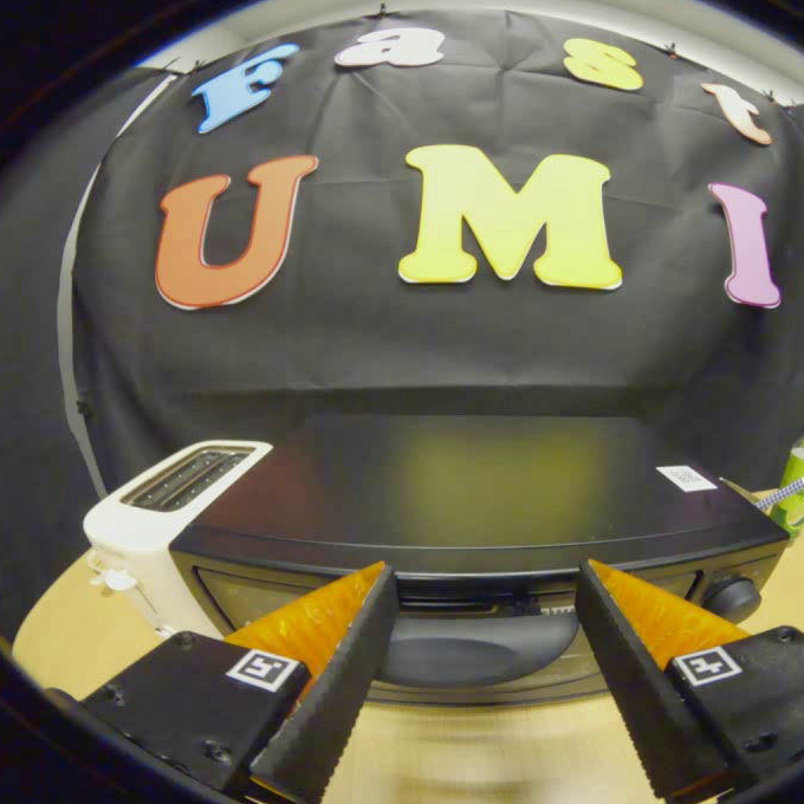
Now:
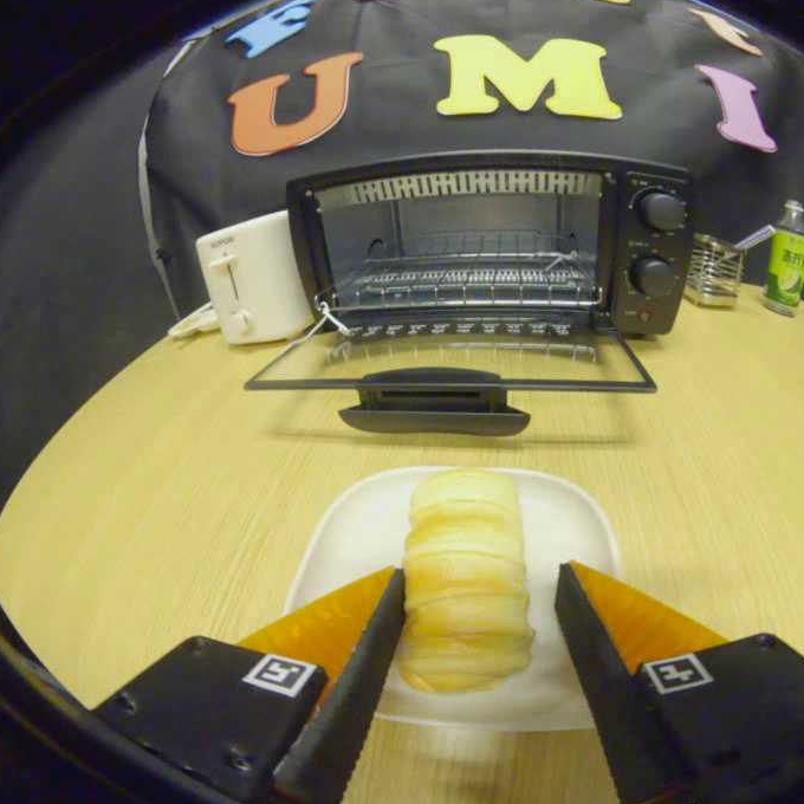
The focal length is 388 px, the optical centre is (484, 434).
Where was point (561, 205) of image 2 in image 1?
hidden
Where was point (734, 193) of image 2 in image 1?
[728, 375]
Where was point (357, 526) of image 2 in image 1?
out of view
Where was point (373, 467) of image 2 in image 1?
out of view
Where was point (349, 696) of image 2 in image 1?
on the gripper
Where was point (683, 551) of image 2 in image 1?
out of view
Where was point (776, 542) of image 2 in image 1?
out of view
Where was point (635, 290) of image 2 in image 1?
hidden
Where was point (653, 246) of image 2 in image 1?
hidden
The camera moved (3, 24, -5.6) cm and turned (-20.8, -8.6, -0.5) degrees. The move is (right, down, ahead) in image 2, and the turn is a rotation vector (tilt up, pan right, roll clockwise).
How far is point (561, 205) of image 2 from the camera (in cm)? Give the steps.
In image 1: hidden, so can't triangulate
Depth ~ 37.7 cm
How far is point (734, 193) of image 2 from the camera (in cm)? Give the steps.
In image 1: (728, 375)
Lens distortion: too large to triangulate
Depth ~ 49.5 cm
